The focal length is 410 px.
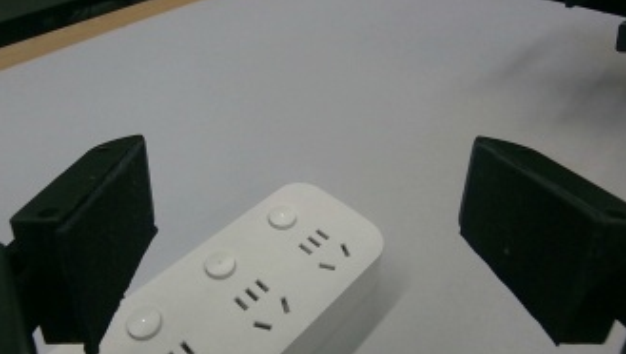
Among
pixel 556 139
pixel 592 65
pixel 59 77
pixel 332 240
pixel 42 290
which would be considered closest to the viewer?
pixel 42 290

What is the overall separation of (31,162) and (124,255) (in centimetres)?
26.2

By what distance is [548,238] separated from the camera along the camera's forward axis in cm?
8.2

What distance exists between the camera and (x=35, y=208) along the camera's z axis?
0.225ft

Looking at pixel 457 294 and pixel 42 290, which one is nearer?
pixel 42 290

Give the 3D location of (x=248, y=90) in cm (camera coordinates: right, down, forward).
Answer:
(-5.9, -7.8, 36.8)

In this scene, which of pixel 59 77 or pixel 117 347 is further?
pixel 59 77

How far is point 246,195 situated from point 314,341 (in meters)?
0.11

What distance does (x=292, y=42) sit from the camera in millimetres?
439

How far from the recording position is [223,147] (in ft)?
1.01

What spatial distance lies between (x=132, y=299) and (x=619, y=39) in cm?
33.9

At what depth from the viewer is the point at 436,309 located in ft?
0.71

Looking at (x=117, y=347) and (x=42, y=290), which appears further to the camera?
(x=117, y=347)

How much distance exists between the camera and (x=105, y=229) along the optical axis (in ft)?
0.26

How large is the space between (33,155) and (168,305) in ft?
0.66

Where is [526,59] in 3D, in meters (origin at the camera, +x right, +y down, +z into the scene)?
(0.207, -0.114, 0.420)

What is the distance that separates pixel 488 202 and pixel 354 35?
1.281 feet

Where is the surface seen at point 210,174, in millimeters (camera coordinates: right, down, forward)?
(-73, -2, 285)

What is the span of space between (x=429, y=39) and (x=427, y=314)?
1.076ft

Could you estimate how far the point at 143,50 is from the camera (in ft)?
1.38

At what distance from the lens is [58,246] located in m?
0.07

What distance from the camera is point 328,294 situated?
0.19m

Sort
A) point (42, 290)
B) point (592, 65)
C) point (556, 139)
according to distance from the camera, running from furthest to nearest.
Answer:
point (592, 65)
point (556, 139)
point (42, 290)
